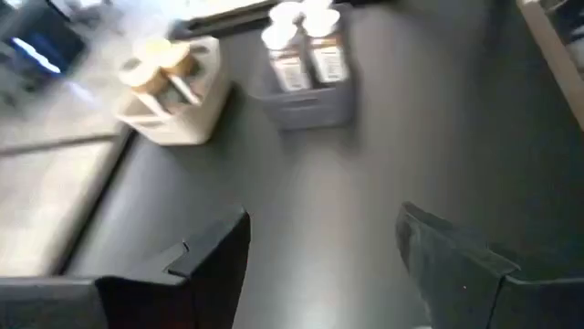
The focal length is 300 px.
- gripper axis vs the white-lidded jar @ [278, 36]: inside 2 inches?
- nope
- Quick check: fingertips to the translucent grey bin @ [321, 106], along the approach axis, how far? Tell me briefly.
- Estimated 12.3 inches.
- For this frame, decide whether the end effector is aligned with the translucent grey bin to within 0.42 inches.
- nope
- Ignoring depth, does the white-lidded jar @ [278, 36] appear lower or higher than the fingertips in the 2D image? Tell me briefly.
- In the 2D image, the white-lidded jar @ [278, 36] appears higher than the fingertips.
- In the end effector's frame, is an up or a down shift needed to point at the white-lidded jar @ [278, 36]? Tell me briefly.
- Shift up.
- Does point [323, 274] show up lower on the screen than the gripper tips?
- Yep.
